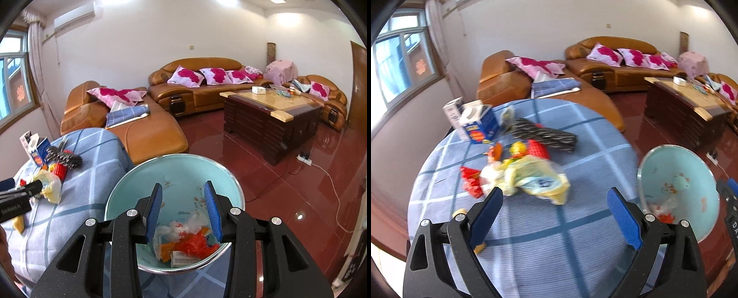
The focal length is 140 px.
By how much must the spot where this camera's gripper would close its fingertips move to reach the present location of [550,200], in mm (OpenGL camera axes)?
(-7, -41, -76)

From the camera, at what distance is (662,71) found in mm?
1562

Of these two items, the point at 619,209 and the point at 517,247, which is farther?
the point at 517,247

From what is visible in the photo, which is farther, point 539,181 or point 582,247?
point 539,181

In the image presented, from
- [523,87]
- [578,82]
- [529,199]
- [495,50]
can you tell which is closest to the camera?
[529,199]

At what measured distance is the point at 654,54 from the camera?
5.918 ft

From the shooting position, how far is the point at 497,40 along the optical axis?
170.6 cm

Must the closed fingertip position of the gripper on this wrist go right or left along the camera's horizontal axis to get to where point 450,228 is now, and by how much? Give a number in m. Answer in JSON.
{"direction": "left", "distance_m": 0.057}

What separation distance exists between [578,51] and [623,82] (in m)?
0.87

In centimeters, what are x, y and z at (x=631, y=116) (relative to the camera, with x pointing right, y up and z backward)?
(84.8, 37.6, -137.3)

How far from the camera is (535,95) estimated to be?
3.379 feet

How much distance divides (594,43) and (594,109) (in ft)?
5.91

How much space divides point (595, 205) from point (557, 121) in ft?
0.77

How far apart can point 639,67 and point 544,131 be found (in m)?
2.37

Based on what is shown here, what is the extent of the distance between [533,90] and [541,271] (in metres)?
1.13

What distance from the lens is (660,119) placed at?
3.710ft

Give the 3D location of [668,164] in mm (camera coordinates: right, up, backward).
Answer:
(284, -33, -269)

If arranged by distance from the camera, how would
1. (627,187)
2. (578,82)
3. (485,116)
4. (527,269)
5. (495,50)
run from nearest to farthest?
(527,269), (627,187), (485,116), (578,82), (495,50)

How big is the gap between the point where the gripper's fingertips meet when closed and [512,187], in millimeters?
77

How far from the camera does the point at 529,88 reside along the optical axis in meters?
1.15

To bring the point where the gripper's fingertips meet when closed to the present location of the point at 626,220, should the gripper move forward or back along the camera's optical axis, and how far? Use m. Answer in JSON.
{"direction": "back", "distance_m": 0.056}

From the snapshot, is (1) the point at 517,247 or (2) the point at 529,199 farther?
(2) the point at 529,199

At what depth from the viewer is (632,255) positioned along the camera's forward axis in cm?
12.1

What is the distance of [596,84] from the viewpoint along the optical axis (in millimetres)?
1615

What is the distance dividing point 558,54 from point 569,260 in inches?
105.87

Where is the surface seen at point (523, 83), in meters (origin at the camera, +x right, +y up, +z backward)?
(-0.270, 0.582, -1.114)

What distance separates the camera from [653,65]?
161.3cm
